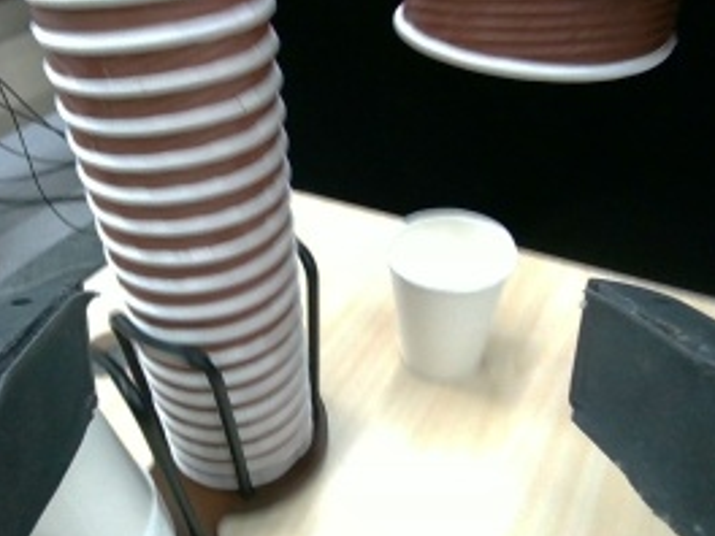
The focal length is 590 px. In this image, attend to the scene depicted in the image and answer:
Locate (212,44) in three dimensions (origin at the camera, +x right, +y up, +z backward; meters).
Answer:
(-0.047, 0.072, -0.186)

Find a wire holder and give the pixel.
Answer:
(215,385)

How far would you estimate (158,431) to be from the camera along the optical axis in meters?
0.235

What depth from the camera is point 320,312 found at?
44.9 cm

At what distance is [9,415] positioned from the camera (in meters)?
0.066

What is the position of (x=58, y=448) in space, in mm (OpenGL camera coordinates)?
(-43, -26, -79)

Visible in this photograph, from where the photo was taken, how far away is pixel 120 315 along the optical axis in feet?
0.864

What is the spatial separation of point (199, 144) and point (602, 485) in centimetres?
28.4

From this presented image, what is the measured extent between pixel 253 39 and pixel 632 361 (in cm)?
16.1

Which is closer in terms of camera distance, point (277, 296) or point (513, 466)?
point (277, 296)

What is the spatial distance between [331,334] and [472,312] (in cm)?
11.9

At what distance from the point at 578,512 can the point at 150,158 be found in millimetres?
283

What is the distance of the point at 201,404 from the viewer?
0.906 ft

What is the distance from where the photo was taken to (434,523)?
0.320 m

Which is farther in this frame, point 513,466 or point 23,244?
point 23,244

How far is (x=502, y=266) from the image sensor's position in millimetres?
353

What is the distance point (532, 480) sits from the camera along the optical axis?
34.1 cm

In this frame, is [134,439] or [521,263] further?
[521,263]
